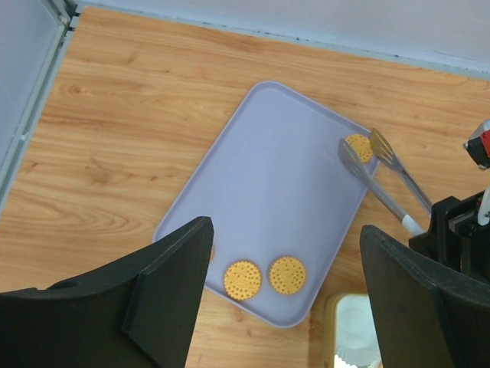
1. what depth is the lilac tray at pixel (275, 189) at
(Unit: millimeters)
~465 millimeters
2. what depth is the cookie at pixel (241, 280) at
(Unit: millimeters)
~415 millimeters
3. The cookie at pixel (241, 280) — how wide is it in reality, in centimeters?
~4.6 centimeters
